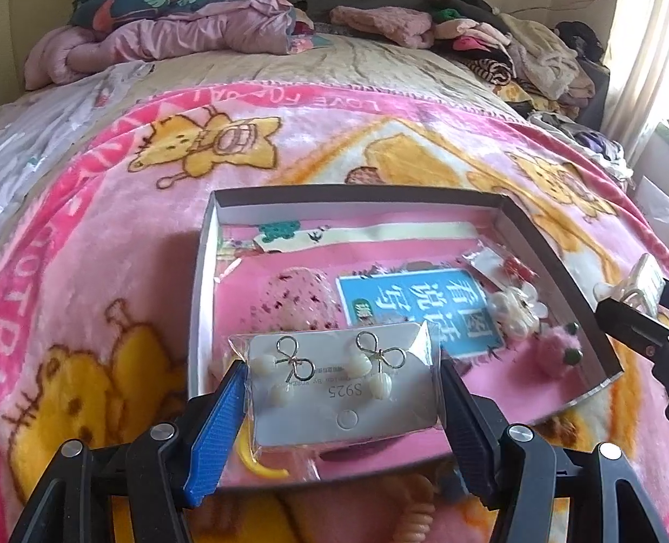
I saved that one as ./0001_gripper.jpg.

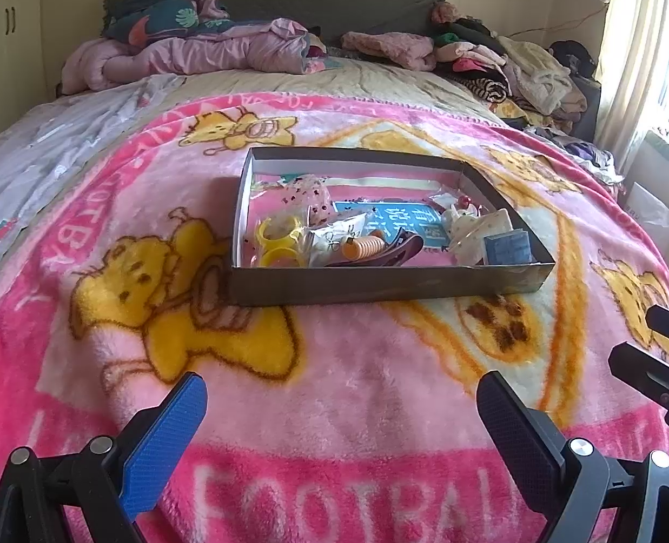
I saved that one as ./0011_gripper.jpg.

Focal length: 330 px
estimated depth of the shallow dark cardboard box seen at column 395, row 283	26 centimeters
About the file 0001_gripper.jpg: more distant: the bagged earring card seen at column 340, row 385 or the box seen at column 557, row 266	The box
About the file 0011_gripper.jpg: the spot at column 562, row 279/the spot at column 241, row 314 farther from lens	The spot at column 562, row 279
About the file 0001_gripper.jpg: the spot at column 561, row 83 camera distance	116 centimeters
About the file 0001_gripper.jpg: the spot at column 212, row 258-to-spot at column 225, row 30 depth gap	64 centimeters
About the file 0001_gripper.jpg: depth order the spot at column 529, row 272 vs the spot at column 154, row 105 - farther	The spot at column 154, row 105
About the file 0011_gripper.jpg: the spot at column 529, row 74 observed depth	134 centimeters
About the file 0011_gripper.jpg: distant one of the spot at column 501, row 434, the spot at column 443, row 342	The spot at column 443, row 342
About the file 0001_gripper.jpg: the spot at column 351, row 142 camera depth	43 centimeters
